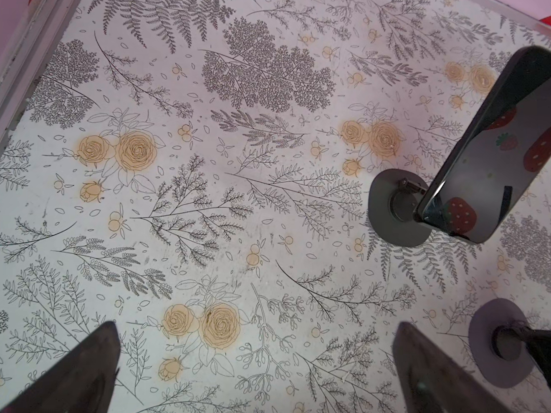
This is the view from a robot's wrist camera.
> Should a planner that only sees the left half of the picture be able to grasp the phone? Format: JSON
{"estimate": "no"}
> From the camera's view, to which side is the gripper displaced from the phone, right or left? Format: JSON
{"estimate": "left"}
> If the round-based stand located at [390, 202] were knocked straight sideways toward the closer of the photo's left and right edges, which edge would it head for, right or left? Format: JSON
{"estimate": "right"}
